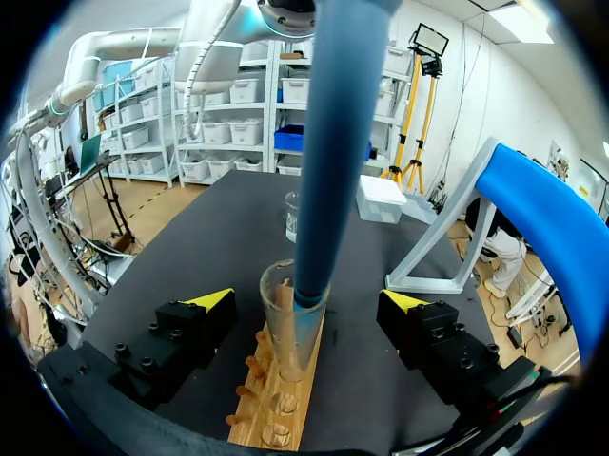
Please report the distance between the lens and pixel (363,294). [cm]
29.4 cm.
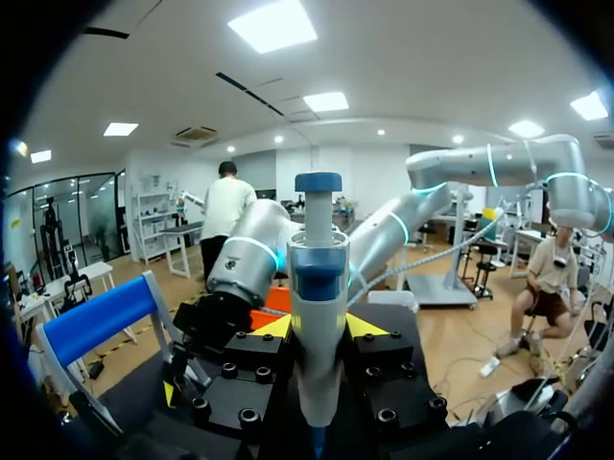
Please report the distance between the lens and pixel (471,310). [cm]
165.0 cm.
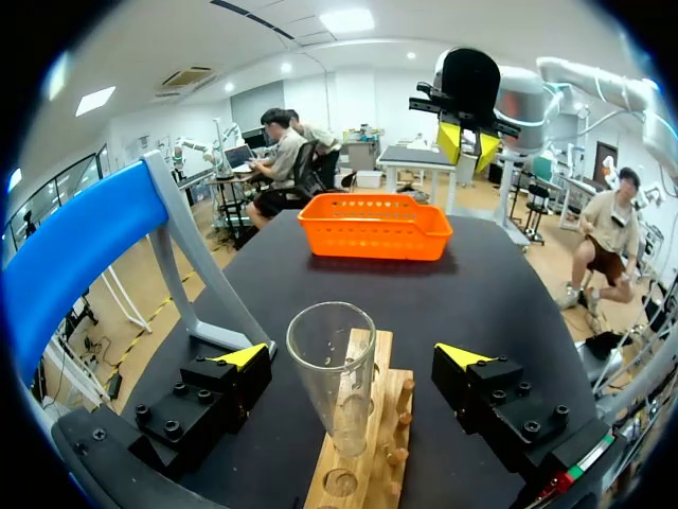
Please report the distance between the lens and pixel (361,200). [cm]
51.0 cm.
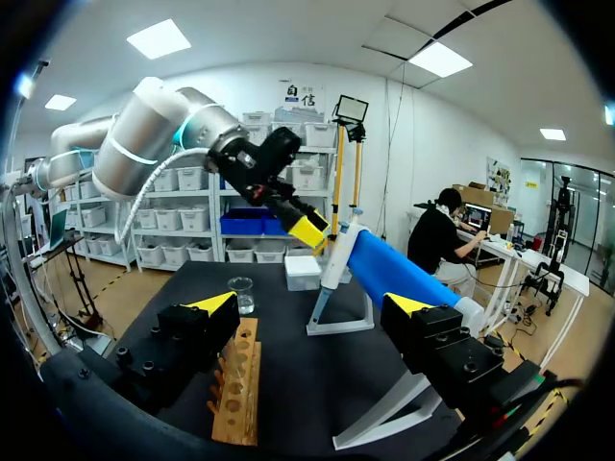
Please report the distance between the lens and pixel (291,95). [cm]
210.6 cm.
